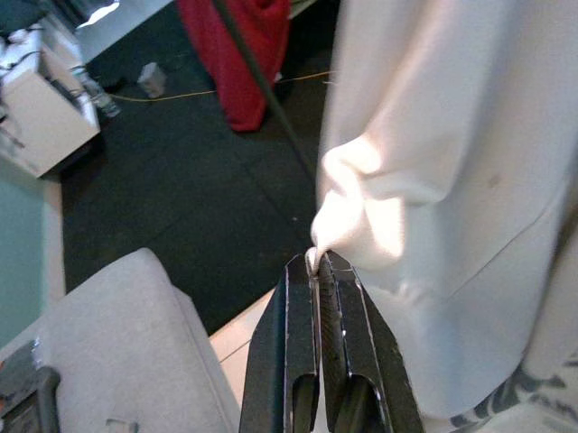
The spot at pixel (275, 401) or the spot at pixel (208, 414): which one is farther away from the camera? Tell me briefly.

I think the spot at pixel (208, 414).

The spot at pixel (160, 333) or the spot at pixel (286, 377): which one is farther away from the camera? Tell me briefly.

I think the spot at pixel (160, 333).

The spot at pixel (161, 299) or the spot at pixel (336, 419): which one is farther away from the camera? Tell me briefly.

I think the spot at pixel (161, 299).

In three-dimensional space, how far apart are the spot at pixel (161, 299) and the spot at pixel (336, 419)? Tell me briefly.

Looks like 67 centimeters.

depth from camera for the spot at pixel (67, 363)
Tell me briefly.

Its depth is about 65 centimeters.

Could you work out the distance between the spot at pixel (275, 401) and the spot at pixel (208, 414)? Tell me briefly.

Roughly 55 centimeters.

